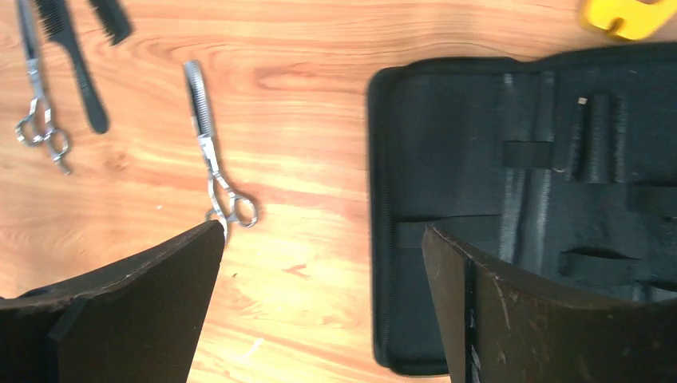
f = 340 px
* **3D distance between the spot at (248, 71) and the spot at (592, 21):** 23.0 cm
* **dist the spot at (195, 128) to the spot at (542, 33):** 26.7 cm
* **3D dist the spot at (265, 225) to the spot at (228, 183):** 4.8 cm
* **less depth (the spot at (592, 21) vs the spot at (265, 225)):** the spot at (592, 21)
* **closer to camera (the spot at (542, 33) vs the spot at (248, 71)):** the spot at (542, 33)
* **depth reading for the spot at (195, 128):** 29.2 cm
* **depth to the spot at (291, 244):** 29.2 cm
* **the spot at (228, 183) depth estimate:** 29.5 cm
